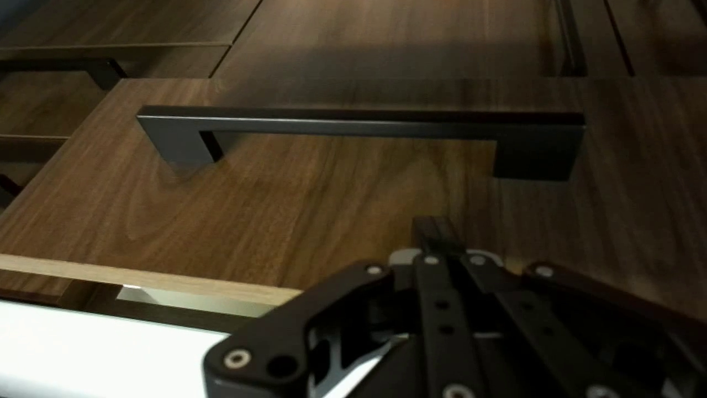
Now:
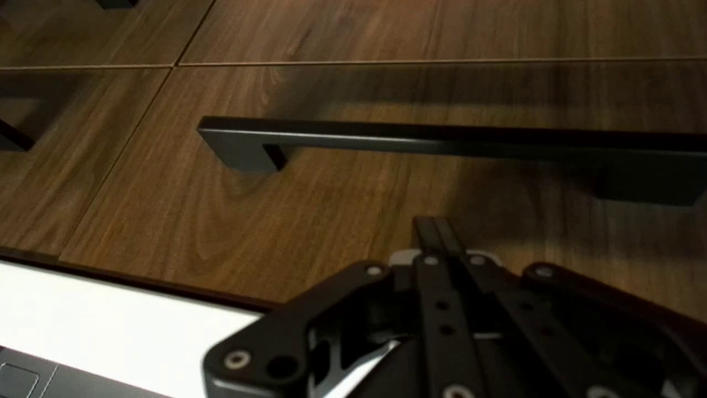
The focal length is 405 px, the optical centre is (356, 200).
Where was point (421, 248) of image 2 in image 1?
on the gripper
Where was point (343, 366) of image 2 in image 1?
on the gripper
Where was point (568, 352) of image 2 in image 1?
on the gripper
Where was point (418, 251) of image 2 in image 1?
on the gripper
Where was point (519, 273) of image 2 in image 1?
on the gripper
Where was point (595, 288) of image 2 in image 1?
on the gripper
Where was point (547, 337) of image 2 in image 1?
on the gripper
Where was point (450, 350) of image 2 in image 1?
on the gripper
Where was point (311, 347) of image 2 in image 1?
on the gripper
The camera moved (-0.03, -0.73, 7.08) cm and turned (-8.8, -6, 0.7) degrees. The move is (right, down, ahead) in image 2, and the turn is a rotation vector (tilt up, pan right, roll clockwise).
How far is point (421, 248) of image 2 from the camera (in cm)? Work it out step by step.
In image 1: it moves with the camera, so can't triangulate
Depth by eye ≈ 14.2 cm
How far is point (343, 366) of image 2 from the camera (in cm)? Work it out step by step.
In image 1: it moves with the camera, so can't triangulate
Depth by eye ≈ 11.1 cm
